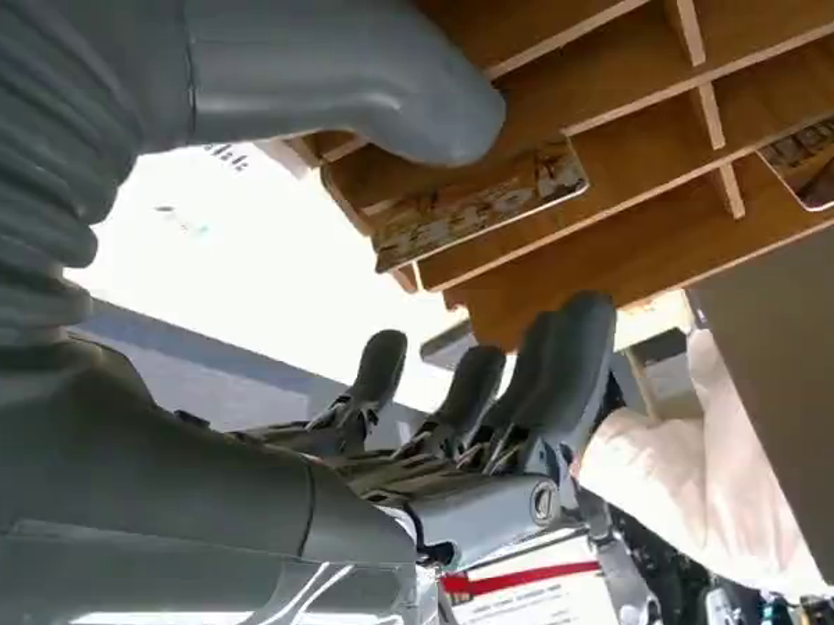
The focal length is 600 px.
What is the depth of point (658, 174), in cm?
17.5
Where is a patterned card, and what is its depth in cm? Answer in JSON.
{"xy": [476, 207], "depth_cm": 15.5}
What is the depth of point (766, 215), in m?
0.189
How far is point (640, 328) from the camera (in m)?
0.605
